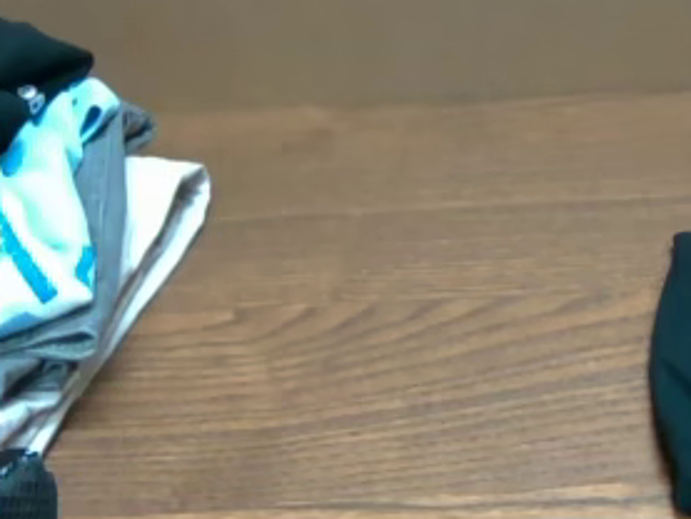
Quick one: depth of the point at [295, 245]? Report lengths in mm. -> Somewhere near 457 mm.
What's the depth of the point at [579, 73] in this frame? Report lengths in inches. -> Maybe 23 in.
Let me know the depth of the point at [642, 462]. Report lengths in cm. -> 30 cm or so.
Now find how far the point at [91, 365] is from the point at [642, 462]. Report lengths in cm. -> The distance is about 24 cm.
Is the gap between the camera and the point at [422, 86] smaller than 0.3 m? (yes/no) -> No.
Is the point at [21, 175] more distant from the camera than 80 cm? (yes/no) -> No.
